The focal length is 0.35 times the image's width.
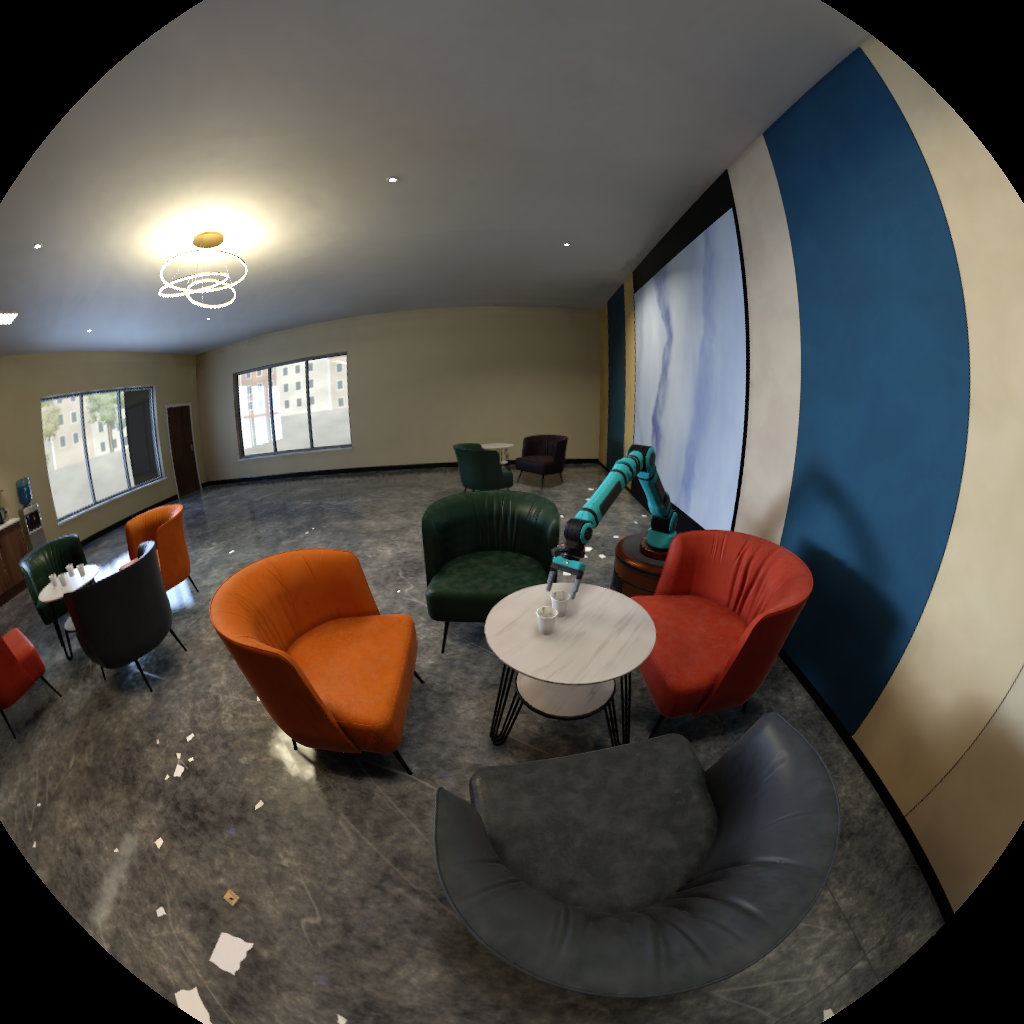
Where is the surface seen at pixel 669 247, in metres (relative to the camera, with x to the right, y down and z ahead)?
(1.601, -2.688, 2.725)

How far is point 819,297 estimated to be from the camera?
1094mm

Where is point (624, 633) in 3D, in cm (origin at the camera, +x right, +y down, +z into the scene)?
(38.3, 41.3, 113.9)

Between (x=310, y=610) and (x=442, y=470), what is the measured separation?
219.40 inches

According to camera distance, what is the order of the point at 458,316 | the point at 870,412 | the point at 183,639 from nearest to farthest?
the point at 870,412 → the point at 183,639 → the point at 458,316

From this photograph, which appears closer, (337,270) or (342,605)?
(342,605)

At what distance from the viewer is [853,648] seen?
3.303 ft

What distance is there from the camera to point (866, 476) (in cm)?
100.9

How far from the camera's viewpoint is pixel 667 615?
1.453 meters

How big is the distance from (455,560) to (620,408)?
14.276 ft

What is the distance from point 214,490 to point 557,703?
8275 millimetres

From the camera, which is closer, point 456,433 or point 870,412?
point 870,412

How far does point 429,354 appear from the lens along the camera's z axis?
6.370 meters

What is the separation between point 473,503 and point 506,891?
1961 mm

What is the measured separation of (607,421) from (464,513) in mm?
5006

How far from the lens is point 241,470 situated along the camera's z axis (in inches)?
258.80

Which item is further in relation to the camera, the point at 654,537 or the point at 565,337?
the point at 565,337

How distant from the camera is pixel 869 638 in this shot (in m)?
0.920

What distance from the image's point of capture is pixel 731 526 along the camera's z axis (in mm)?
2246

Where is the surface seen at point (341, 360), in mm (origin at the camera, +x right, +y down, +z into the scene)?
(-4236, -3764, 7725)

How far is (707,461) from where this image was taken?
103.42 inches

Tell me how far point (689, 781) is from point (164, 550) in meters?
3.280

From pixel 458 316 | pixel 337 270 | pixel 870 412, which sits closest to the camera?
pixel 870 412
